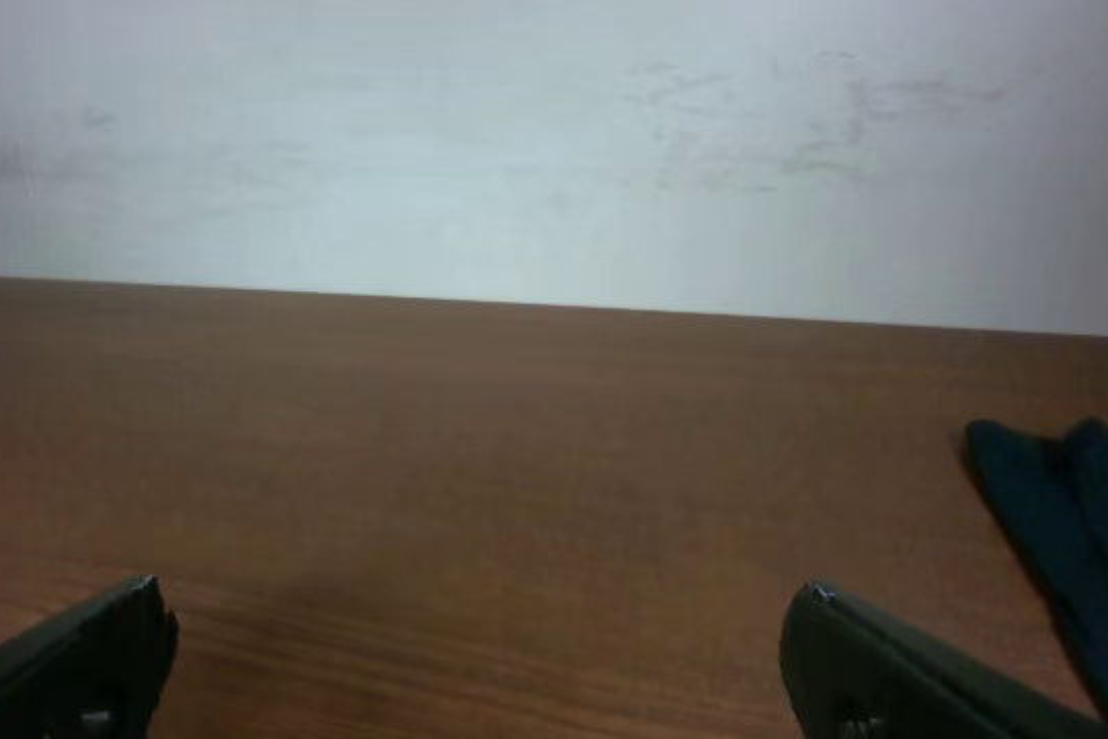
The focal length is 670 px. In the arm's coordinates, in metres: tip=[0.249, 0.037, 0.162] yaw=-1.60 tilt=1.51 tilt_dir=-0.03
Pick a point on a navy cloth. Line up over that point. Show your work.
Navy cloth: pixel (1059, 483)
Going straight down, the gripper lands: below the image
Error right in the image ≈ 0.321 m
Error up in the image ≈ 0.233 m
Image right, in the arm's axes = (cos(yaw), sin(yaw)) = (cos(-1.60), sin(-1.60)) = (-0.029, -1.000)
Image up, in the arm's axes = (-sin(yaw), cos(yaw)) = (1.000, -0.029)
Move = error right · image right + error up · image up = 0.321 · (-0.029, -1.000) + 0.233 · (1.000, -0.029) = (0.224, -0.328) m
Goal = tip + move = (0.249, 0.037) + (0.224, -0.328) = (0.473, -0.291) m
Length of the move = √(0.224² + (-0.328)²) = 0.397 m
Lined up already (within 0.02 m)? 0.397 ≥ 0.02, so no
